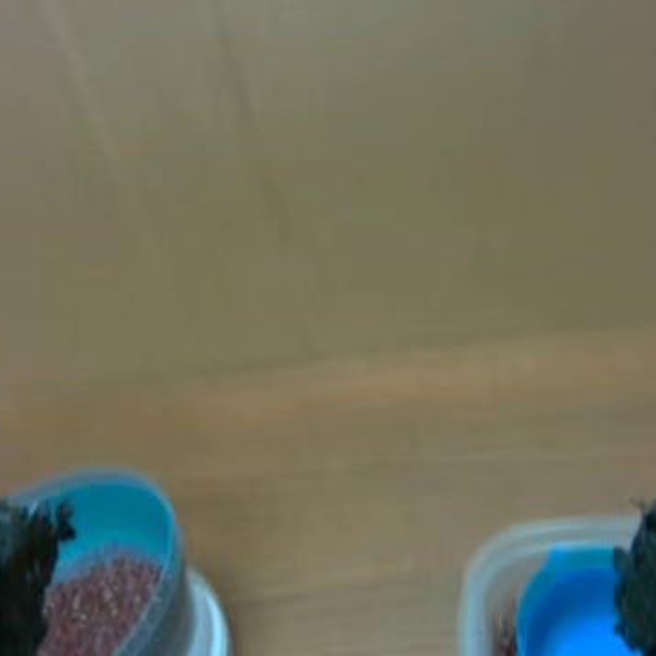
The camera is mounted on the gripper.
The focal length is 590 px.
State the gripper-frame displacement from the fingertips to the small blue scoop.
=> 0.107 m to the right / 0.183 m down / 0.133 m forward
